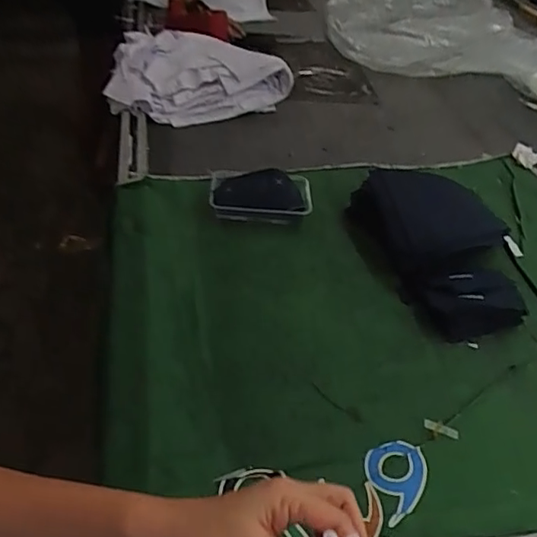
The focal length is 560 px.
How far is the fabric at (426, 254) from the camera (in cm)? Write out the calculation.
Edge pixels: (377, 168), (484, 335)
Actual size ≈ 32.0 cm
Apparent size = √((484 - 377)² + (335 - 168)²) = 198 px
Distance from the camera = focal length · actual size / apparent size = 560 · 32.0 / 198 = 90.5 cm
